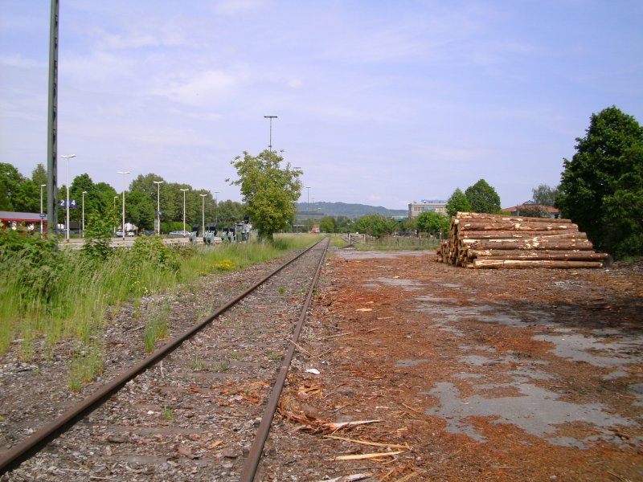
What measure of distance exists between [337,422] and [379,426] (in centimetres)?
39

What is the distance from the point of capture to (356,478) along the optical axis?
391cm

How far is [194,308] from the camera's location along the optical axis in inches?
467

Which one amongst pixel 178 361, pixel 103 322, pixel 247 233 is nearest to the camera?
pixel 178 361

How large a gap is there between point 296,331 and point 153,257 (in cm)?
873

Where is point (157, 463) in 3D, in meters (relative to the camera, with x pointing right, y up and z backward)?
(-1.22, -1.66, -4.12)

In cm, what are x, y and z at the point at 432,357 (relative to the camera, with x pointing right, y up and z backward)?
(156, -162, -770)

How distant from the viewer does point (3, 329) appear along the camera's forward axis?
7.89m

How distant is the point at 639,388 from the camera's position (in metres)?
6.02

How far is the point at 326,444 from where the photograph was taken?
15.0ft

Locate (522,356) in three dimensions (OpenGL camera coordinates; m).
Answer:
(2.78, -1.59, -7.62)

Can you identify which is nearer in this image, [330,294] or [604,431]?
[604,431]

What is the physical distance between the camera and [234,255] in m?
27.8

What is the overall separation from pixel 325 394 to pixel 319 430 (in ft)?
3.80

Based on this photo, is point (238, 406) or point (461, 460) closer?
point (461, 460)

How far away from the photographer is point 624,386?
6.12m

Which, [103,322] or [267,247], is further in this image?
[267,247]

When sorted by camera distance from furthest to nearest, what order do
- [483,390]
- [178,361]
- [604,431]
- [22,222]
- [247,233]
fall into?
[247,233], [22,222], [178,361], [483,390], [604,431]

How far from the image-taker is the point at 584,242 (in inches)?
880

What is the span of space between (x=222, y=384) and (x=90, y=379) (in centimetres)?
146

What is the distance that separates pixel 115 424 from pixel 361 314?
289 inches

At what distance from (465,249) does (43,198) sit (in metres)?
67.5

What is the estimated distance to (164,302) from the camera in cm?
1248
